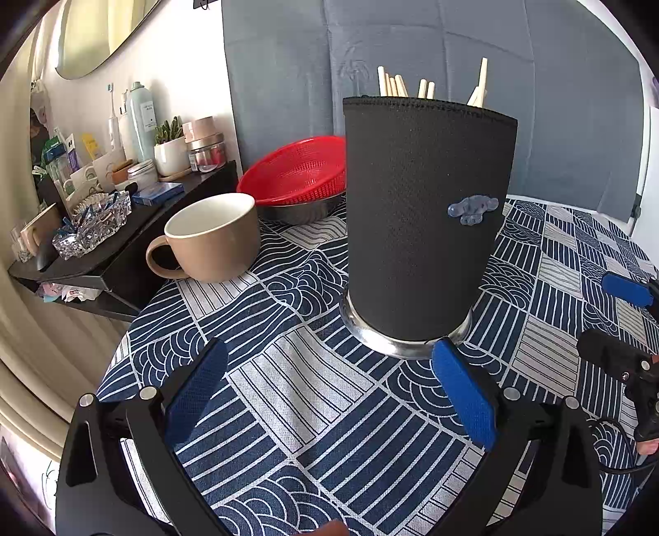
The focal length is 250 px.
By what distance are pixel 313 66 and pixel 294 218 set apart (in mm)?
270

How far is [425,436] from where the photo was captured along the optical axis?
120 millimetres

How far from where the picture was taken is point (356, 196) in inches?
5.51

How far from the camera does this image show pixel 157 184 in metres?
0.33

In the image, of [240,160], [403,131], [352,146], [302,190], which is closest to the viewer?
[403,131]

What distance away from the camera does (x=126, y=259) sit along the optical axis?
19.4 cm

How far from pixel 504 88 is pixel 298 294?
19.48 inches

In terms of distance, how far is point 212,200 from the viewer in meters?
0.27

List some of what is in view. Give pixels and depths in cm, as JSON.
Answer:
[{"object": "holder", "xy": [424, 218], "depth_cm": 11.3}, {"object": "patterned cloth", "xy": [312, 396], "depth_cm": 14.9}, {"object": "steel bowl", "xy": [300, 210], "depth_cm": 30.7}]

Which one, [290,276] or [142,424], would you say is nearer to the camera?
[142,424]

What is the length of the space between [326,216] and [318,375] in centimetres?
23.5

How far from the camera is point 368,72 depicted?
1.050 feet

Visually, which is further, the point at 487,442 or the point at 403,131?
the point at 403,131

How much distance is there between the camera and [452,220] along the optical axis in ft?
0.36

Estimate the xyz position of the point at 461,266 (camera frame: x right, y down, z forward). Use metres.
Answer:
(0.073, -0.001, 0.128)

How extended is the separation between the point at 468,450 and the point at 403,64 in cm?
48.5

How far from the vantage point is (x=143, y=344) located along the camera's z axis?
177mm

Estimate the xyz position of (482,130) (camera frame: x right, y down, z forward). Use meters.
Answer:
(0.067, -0.060, 0.084)
